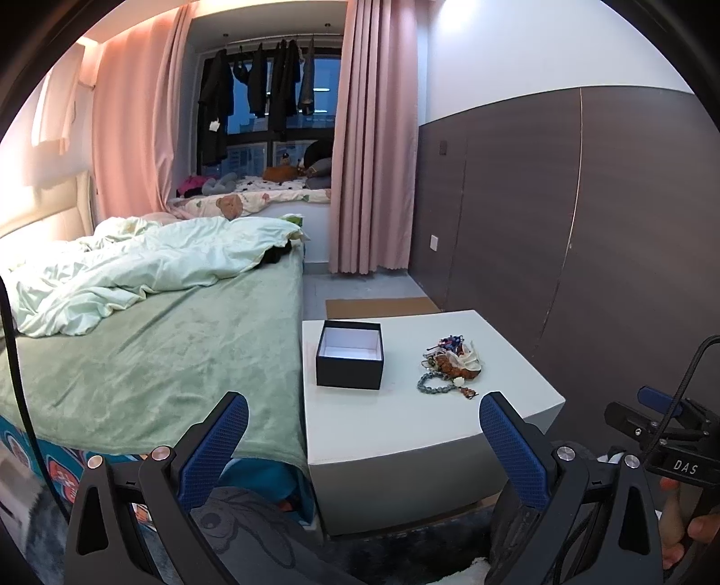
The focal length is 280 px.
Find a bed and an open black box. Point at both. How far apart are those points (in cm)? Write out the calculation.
Bed: at (149, 351), depth ≈ 45.6 cm
Open black box: at (350, 360), depth ≈ 40.9 cm
Offset across the image ≈ 43.2 cm
Depth offset = 45.6 - 40.9 = 4.7 cm
Distance = √(offset across the image² + depth offset²) = √(43.2² + 4.7²) = 43.5 cm
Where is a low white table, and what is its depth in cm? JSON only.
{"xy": [405, 432], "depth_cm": 35.4}
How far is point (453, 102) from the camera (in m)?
1.239
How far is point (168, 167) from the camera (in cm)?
138.0
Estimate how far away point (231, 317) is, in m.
0.609
